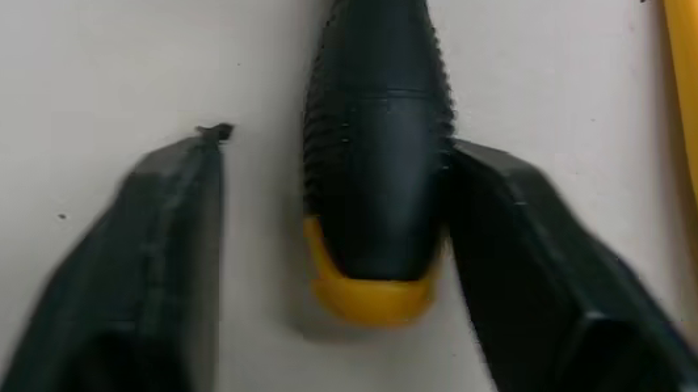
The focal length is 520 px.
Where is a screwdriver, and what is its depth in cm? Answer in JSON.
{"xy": [379, 118], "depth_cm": 8.6}
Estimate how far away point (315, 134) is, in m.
0.09
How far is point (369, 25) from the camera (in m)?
0.10
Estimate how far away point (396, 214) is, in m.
0.08
